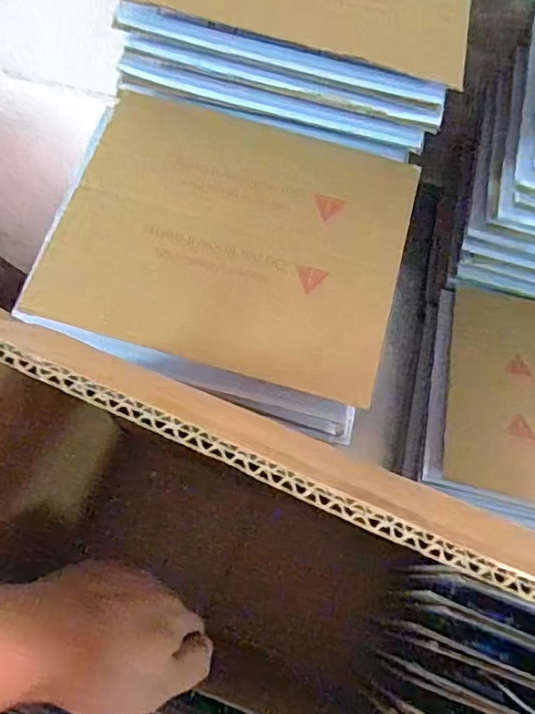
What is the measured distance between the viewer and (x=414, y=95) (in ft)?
1.270

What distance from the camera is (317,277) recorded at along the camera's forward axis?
39.0cm

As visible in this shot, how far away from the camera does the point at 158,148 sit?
16.54 inches

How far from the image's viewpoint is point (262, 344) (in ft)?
1.257

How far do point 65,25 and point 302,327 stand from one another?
0.485 meters

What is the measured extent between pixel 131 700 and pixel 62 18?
0.642 meters

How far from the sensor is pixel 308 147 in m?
0.437

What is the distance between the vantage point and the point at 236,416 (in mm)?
310

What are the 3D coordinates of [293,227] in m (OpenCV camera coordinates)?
(0.018, -0.089, 0.405)

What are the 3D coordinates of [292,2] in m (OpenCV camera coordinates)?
(0.017, -0.241, 0.397)

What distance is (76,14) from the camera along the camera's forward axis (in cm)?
61.8

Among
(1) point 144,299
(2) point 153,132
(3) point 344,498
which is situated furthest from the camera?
(2) point 153,132

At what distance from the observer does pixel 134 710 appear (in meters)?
0.308

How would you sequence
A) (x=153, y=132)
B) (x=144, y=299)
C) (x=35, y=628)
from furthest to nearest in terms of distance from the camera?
(x=153, y=132)
(x=144, y=299)
(x=35, y=628)

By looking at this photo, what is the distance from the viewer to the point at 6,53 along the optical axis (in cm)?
70.1

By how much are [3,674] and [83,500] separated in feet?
0.478

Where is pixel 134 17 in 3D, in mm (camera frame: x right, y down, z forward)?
(-86, -220, 380)

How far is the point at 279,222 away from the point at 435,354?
225mm

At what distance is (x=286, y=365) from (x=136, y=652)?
0.180 m

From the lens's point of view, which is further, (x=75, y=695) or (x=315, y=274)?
(x=315, y=274)

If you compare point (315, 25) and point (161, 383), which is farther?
point (315, 25)

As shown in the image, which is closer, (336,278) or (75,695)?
(75,695)

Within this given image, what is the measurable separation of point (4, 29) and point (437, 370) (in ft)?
1.997
